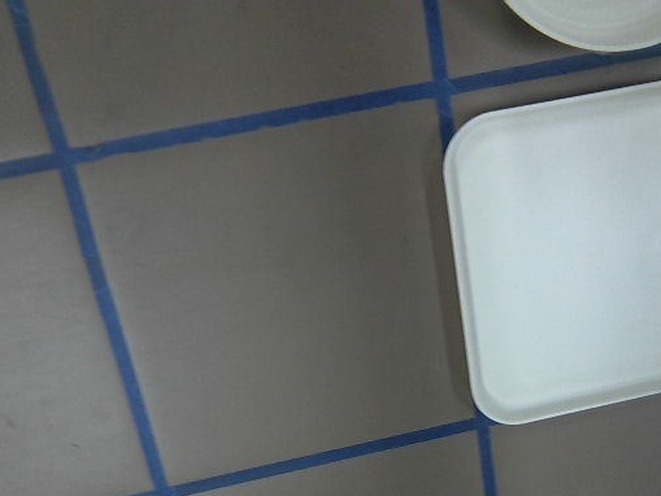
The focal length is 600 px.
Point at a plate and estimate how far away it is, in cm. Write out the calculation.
Position in the image: (579, 195)
Edges: (601, 92), (655, 391)
Apparent size = √((655 − 601)² + (391 − 92)²) = 304 px
True size ≈ 22.6 cm
Depth = focal length × true size / apparent size = 600 × 22.6 / 304 = 44.6 cm
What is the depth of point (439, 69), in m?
0.381
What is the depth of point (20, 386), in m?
0.401
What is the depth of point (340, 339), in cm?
42.1
